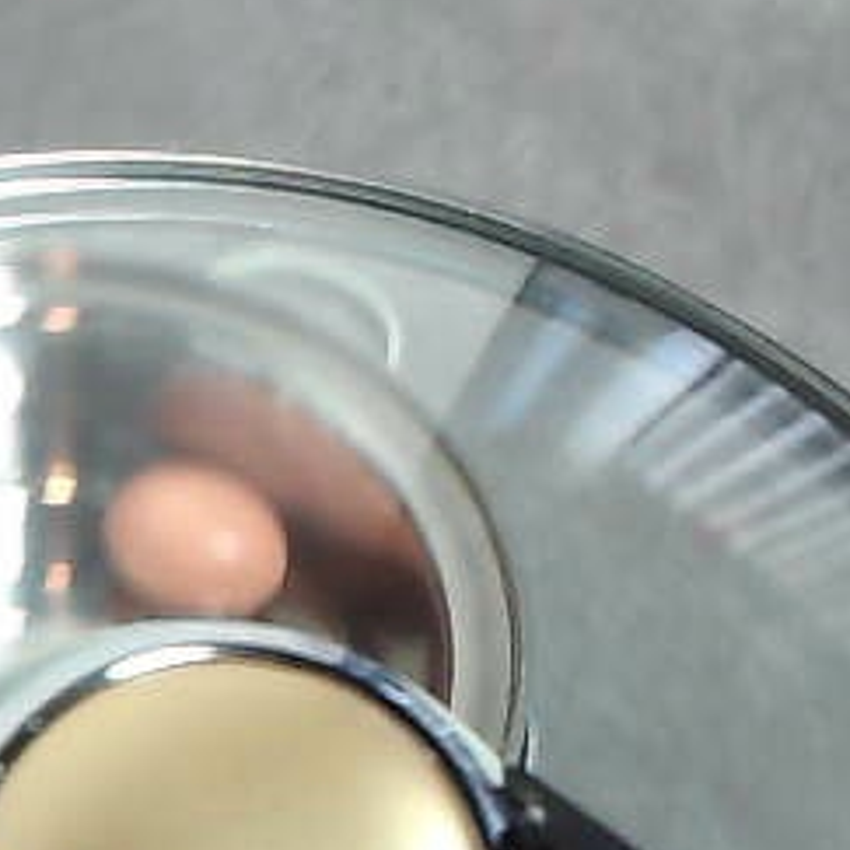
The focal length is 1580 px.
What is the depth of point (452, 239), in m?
0.25
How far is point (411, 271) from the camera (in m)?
0.26
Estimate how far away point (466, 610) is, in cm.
40.6
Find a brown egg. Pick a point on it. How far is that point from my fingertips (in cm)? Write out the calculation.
Where the fingertips would meet: at (213, 827), depth ≈ 13.3 cm
Brown egg: at (183, 557), depth ≈ 41.9 cm
Forward = object depth − fingertip depth = 41.9 − 13.3 = 28.6 cm
Right of the fingertips ≈ -0.8 cm
Down from the fingertips ≈ -1.3 cm
Straight-line distance = √(forward² + right² + down²) = √(28.6² + (-0.8)² + (-1.3)²) = 28.6 cm
